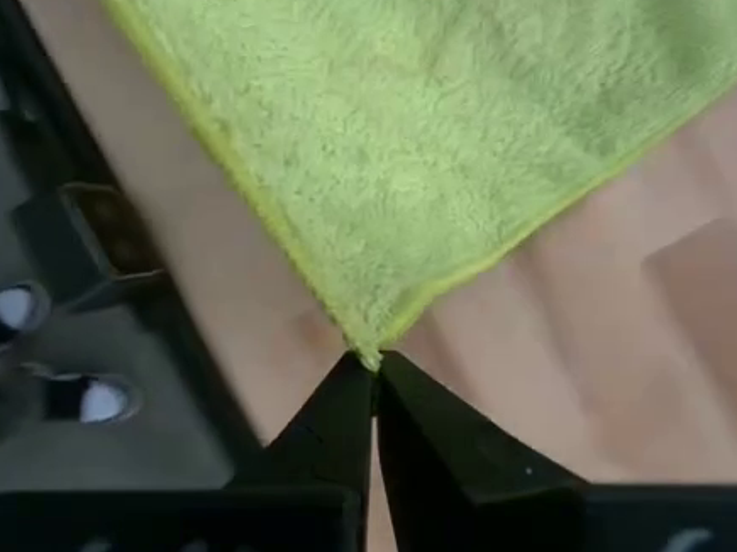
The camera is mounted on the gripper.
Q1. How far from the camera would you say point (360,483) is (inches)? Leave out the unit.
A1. 2.4

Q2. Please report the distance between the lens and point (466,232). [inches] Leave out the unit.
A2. 8.3

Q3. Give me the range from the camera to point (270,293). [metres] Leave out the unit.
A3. 0.243

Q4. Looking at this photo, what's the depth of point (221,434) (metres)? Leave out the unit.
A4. 0.248

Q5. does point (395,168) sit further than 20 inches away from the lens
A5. no

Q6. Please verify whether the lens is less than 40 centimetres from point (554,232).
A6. yes

